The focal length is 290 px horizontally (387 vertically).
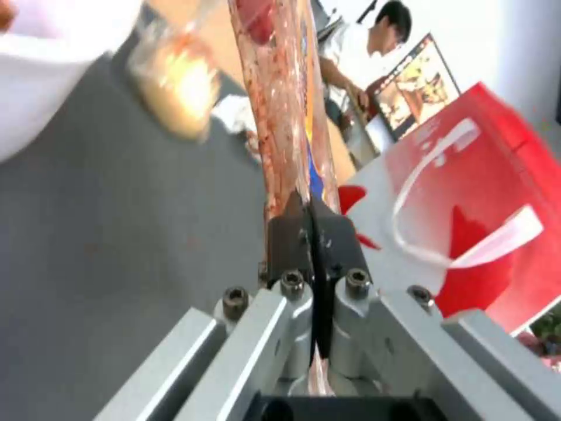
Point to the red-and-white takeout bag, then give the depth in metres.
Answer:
[467, 193], 0.326 metres

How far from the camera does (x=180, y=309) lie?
0.726ft

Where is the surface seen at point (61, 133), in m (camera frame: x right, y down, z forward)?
(-0.159, -0.043, 0.205)

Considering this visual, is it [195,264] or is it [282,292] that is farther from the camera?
[195,264]

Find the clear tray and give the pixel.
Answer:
(287, 105)

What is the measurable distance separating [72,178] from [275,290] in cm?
18.0

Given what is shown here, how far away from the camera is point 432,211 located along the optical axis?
354 mm

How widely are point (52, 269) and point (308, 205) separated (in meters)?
0.15

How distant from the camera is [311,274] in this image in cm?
10.2

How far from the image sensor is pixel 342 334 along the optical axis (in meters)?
0.10

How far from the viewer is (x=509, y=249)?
0.971ft

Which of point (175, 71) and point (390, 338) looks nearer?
point (390, 338)

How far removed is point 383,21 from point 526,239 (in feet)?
6.62

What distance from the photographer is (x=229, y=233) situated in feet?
1.00

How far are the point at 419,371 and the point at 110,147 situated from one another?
0.25 metres

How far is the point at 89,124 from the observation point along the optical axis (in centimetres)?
22.7

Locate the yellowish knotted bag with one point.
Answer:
(175, 88)

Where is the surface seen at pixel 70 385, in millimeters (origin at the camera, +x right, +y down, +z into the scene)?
(-112, 70, 151)

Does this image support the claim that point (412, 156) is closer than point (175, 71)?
No

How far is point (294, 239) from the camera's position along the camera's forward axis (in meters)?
0.11
